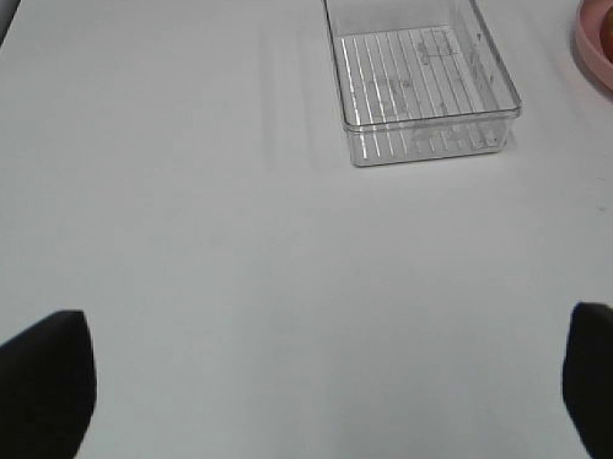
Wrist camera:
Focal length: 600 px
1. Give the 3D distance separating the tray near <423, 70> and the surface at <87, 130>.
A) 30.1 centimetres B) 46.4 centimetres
A) 30.1 centimetres
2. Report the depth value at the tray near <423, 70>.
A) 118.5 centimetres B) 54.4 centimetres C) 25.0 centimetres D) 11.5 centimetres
B) 54.4 centimetres
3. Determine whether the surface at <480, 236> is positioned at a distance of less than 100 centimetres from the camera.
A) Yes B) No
A) Yes
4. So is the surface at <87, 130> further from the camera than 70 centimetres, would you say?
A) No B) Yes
A) No
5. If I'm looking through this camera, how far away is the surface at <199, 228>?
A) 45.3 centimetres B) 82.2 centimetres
A) 45.3 centimetres
